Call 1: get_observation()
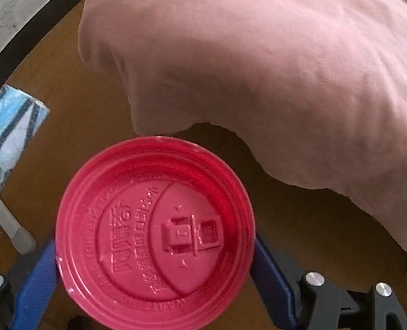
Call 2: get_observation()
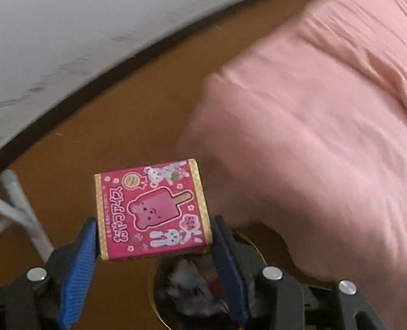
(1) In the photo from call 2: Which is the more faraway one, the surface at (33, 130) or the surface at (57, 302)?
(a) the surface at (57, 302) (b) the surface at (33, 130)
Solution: b
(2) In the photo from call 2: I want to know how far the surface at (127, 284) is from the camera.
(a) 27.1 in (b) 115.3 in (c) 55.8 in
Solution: a
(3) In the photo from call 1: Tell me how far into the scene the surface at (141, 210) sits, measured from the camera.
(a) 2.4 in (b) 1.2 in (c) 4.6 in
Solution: c
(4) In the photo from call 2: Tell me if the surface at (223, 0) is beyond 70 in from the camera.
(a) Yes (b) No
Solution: b
